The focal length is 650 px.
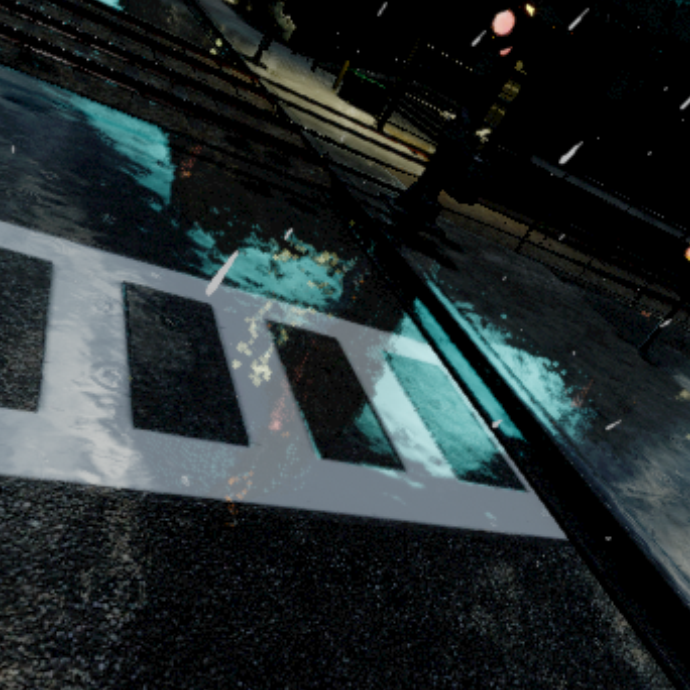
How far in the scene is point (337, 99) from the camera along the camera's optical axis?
22.0 meters

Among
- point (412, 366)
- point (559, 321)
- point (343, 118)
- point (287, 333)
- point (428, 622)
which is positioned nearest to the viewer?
point (428, 622)

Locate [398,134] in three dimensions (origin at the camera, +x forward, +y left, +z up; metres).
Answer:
(23.32, -1.98, 7.88)

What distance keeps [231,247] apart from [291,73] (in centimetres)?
1695

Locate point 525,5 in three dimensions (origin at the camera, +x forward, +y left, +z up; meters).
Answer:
(8.37, -2.44, 4.62)

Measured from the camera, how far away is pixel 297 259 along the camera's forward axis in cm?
806

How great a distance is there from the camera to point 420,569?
446 centimetres

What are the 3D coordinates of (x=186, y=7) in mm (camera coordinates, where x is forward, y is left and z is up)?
(26477, 6844, 14651)

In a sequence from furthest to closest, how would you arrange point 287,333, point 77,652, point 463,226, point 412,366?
point 463,226, point 412,366, point 287,333, point 77,652

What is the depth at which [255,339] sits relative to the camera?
587 centimetres

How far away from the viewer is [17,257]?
5080 millimetres

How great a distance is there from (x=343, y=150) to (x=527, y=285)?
17.7 feet

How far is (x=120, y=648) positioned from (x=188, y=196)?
6037mm

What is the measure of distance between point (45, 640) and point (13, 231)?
12.1 ft

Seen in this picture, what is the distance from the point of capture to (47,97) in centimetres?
850

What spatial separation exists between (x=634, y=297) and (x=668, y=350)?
2054 millimetres

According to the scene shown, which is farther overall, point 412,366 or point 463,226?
point 463,226

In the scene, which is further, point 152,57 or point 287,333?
point 152,57

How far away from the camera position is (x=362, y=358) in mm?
6648

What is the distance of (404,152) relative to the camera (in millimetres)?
17773

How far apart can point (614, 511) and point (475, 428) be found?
142cm

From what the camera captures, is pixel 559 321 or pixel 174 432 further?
pixel 559 321

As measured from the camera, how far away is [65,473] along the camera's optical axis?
3.63 meters
